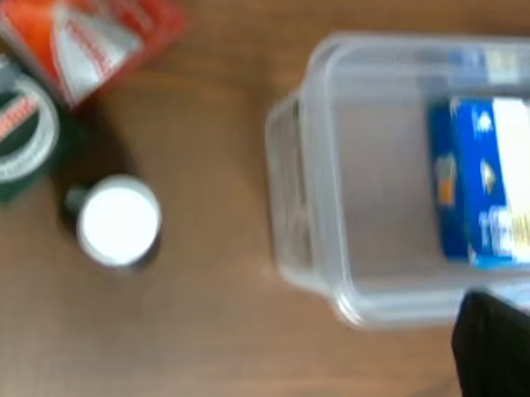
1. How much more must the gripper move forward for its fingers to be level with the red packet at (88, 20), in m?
0.223 m.
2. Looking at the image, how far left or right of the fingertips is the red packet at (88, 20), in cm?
Left by 5.4 cm.
